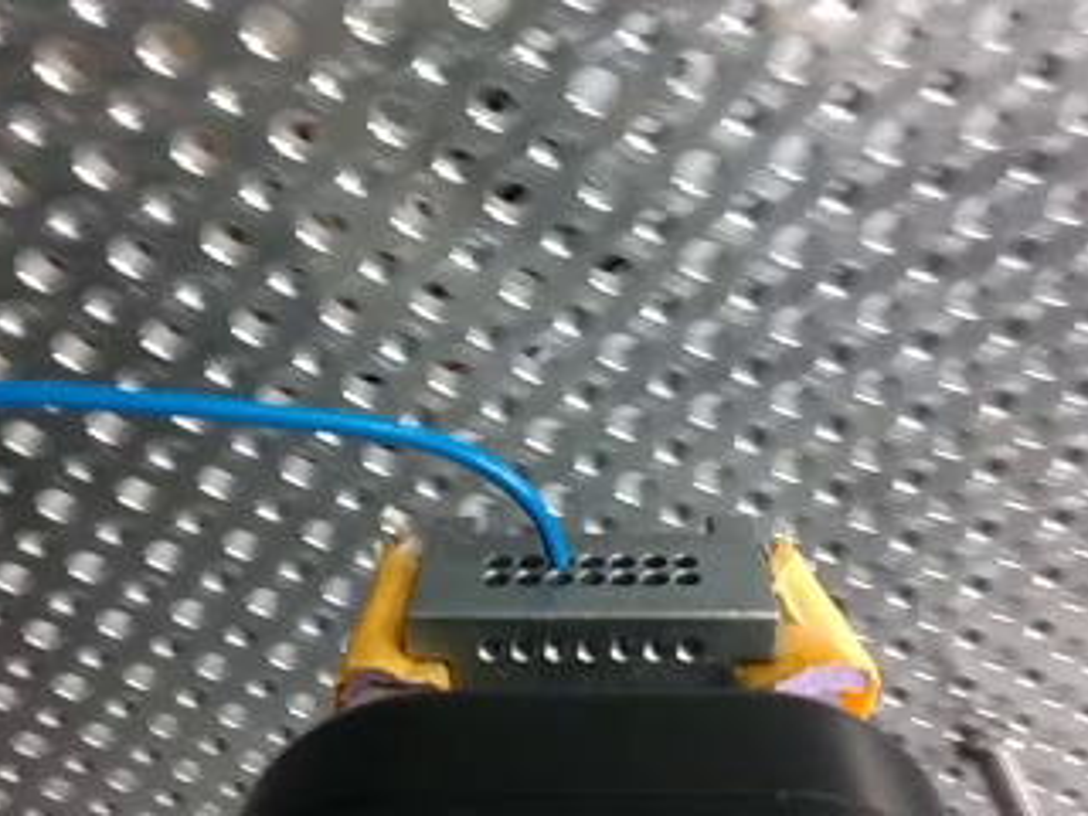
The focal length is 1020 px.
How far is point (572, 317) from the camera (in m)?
0.234
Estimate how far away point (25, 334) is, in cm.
22.7
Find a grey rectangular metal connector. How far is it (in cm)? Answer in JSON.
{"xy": [654, 617], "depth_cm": 11.2}
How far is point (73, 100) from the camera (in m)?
0.200
